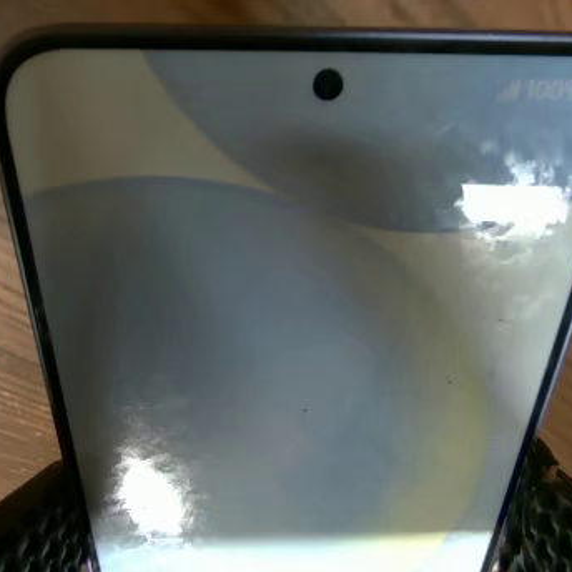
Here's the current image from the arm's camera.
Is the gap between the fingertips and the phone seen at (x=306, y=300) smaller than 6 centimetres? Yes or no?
yes
